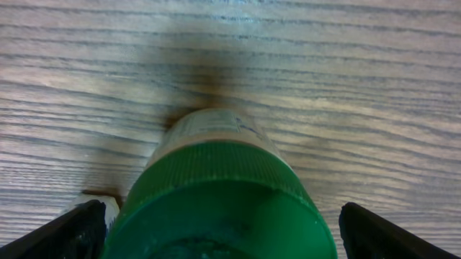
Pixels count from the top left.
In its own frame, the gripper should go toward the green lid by 0.1 in to the left and 1.2 in up.
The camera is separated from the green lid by 2.3 in.
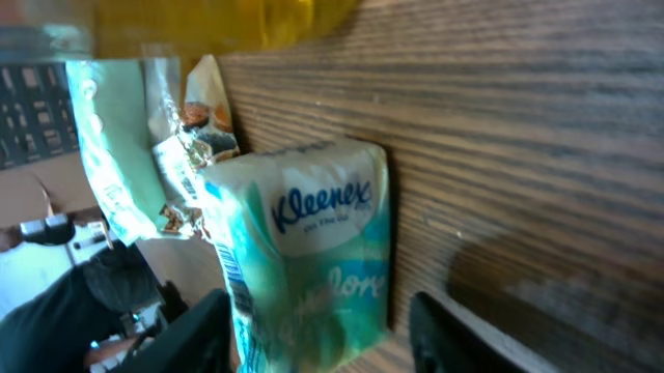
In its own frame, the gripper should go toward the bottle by 1.2 in to the left and 2.8 in up.
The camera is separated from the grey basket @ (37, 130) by 14.3 in.
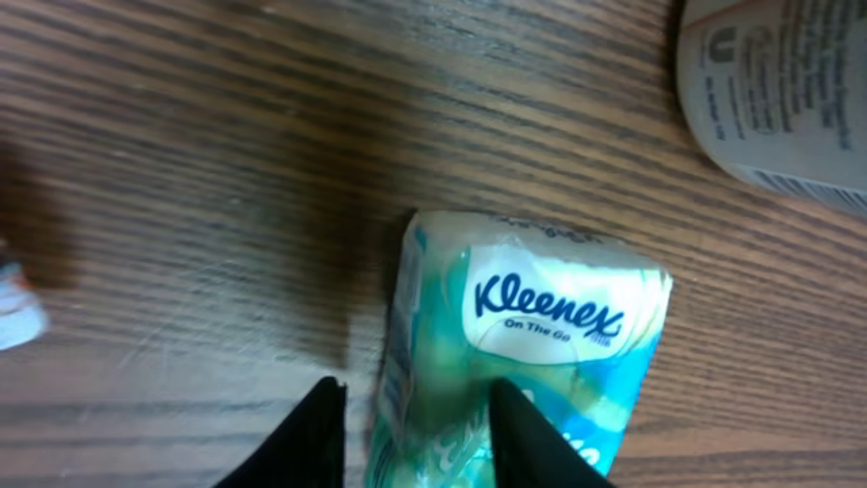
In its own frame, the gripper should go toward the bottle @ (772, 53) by 2.1 in to the right and 2.7 in up.
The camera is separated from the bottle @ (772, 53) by 2.7 in.
